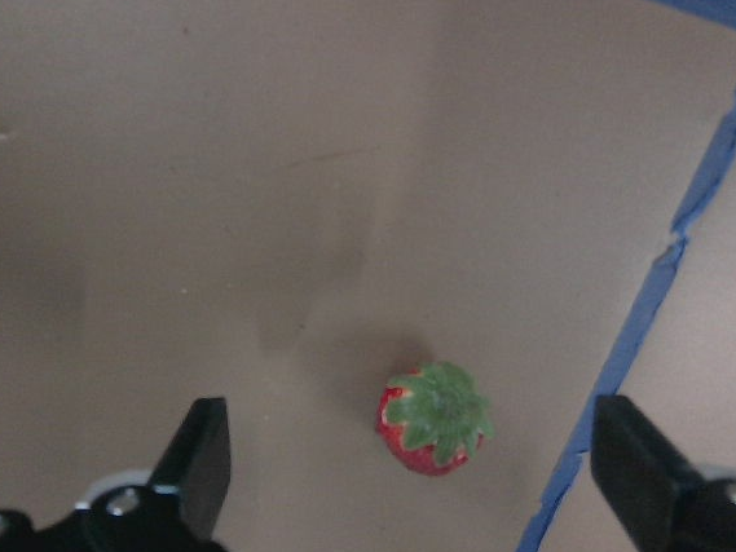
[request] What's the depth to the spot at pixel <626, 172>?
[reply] 6.7 in
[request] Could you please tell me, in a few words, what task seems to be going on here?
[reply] Probably picking up an object.
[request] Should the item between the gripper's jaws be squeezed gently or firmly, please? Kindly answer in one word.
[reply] Gently
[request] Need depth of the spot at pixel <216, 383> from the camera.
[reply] 7.0 in
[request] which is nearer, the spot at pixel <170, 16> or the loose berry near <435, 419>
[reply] The spot at pixel <170, 16>
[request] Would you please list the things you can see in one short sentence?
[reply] I can see a strawberry with green leaves, strips of blue tape on a plain brownish-grey surface, and two dark gripper fingers.
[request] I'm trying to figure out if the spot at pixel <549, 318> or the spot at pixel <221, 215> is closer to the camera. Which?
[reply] The spot at pixel <221, 215>
